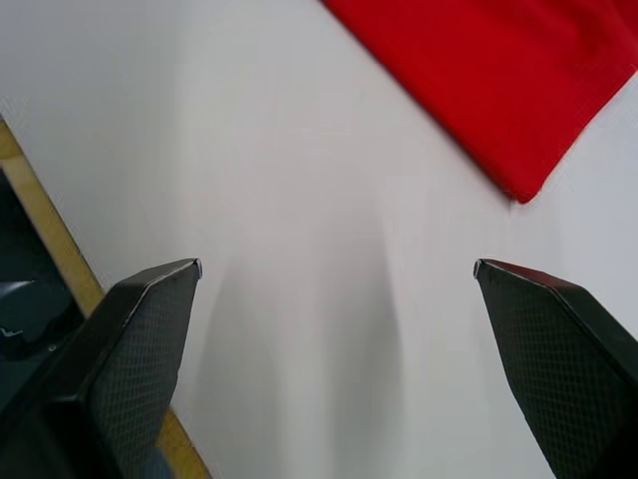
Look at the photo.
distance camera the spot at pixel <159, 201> about 12.7 cm
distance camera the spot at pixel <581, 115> about 18.9 cm
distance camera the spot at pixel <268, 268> about 12.7 cm
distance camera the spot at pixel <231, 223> about 12.9 cm
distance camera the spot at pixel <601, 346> about 5.9 cm
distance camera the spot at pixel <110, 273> about 11.5 cm
